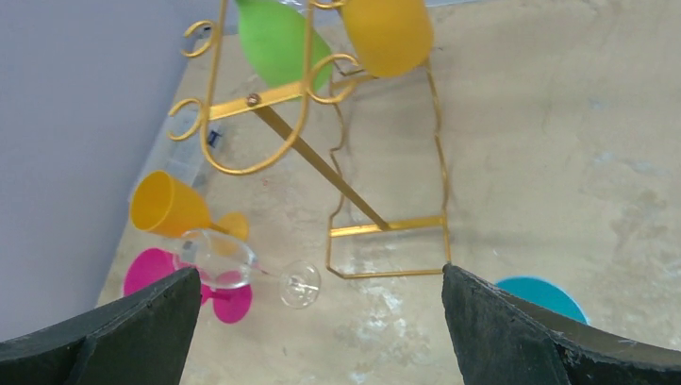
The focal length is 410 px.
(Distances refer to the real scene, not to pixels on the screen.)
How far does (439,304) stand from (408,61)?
0.922 ft

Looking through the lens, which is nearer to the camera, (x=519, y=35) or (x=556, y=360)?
(x=556, y=360)

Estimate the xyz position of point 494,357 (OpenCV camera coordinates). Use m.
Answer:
(0.039, 0.041, 0.103)

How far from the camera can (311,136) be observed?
670 millimetres

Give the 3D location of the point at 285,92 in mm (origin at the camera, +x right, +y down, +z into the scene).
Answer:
(-35, -63, 258)

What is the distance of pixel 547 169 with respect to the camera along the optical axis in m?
0.50

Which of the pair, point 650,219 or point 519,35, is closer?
point 650,219

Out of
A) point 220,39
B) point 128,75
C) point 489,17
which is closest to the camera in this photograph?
point 220,39

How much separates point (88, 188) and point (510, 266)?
0.73 meters

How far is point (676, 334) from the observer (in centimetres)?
39.4

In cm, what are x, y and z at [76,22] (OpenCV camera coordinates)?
(-47.0, -30.3, 71.3)

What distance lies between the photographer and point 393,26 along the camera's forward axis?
37.9 cm

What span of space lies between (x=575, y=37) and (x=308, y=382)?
22.30 inches

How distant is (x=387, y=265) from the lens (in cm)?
53.9

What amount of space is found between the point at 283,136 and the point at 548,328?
234 mm

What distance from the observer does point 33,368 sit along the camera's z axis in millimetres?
60

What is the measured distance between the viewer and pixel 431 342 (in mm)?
483

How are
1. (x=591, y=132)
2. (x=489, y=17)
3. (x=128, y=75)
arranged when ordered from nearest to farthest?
(x=591, y=132) → (x=489, y=17) → (x=128, y=75)

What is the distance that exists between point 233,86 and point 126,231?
0.35 metres

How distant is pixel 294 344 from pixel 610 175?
440mm

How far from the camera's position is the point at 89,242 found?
0.76m

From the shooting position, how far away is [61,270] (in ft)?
2.36
